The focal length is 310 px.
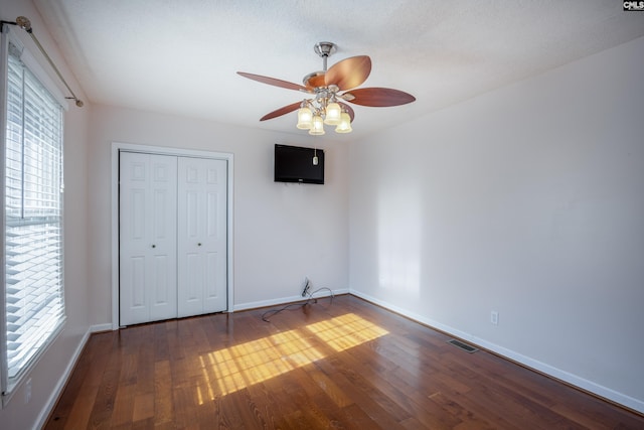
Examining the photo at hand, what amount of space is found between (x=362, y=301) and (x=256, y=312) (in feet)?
5.12

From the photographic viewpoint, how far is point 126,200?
3518 millimetres

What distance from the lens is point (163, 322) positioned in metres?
3.66

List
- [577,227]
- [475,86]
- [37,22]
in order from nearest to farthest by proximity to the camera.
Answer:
[37,22] → [577,227] → [475,86]

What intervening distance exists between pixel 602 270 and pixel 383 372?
5.85ft

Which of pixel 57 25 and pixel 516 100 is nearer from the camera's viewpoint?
pixel 57 25

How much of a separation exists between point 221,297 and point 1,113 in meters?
3.06

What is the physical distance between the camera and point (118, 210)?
3.46 meters

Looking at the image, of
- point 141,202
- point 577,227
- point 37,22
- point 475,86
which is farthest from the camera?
point 141,202

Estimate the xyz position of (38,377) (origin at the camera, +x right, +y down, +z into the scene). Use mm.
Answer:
(-1697, 971, 1847)

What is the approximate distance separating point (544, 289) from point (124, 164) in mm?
4361

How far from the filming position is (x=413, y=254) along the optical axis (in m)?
3.80

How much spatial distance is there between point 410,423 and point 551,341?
4.74ft

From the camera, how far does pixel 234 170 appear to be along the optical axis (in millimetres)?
4066

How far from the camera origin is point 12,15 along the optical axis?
153 cm

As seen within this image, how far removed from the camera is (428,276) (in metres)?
3.59

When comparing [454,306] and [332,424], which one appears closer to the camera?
[332,424]

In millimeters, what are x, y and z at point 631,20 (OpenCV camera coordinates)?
(1882, -1181, 1874)

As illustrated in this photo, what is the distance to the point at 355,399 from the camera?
2178 millimetres

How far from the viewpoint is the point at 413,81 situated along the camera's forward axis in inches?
107

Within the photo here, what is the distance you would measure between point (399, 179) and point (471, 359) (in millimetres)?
2160

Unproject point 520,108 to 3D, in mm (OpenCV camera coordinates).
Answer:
(1738, -933, 2695)

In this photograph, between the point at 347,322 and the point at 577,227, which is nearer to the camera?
the point at 577,227
